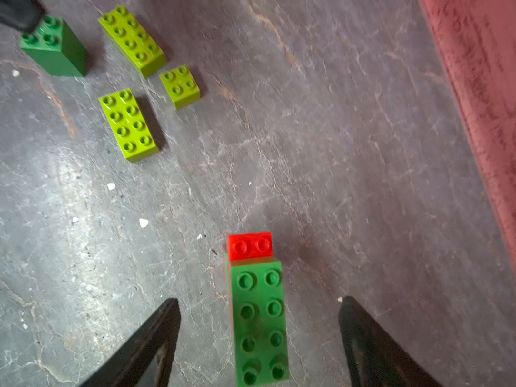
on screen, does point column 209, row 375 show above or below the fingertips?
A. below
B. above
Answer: A
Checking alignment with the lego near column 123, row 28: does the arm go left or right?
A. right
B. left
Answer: B
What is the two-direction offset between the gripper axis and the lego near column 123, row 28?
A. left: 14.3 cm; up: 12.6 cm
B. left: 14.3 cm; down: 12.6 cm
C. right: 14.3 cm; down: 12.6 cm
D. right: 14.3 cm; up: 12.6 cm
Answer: A
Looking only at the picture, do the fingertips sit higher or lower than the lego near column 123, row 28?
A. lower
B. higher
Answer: A
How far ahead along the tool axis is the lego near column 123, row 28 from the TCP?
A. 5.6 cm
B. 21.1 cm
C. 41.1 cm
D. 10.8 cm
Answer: B
